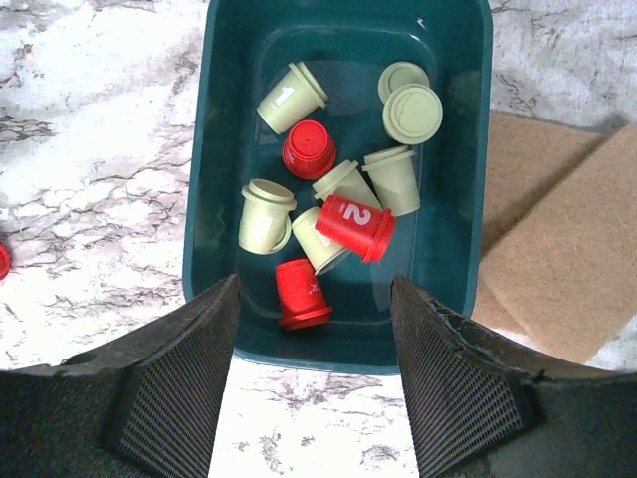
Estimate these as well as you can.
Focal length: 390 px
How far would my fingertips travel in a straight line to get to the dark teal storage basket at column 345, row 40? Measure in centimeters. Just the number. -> 21.2
